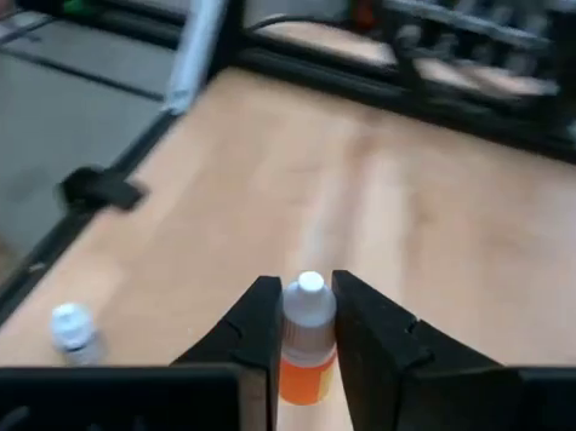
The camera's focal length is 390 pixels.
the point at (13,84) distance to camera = 1708 mm
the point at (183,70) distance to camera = 375 mm
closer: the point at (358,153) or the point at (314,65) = the point at (358,153)
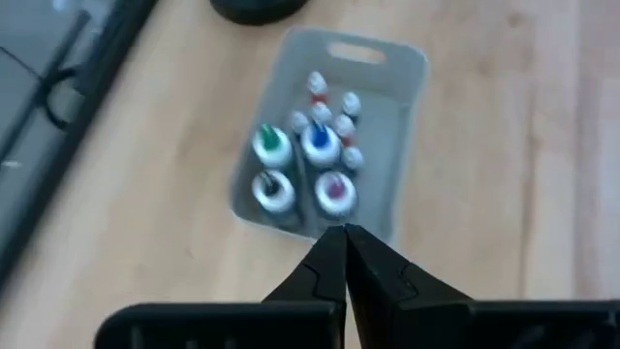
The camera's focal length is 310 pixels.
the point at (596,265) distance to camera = 296 mm
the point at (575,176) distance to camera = 322 mm
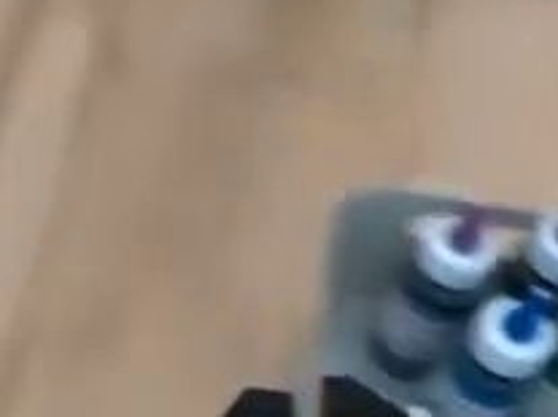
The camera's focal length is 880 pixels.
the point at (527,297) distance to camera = 339 mm
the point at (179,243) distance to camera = 455 mm
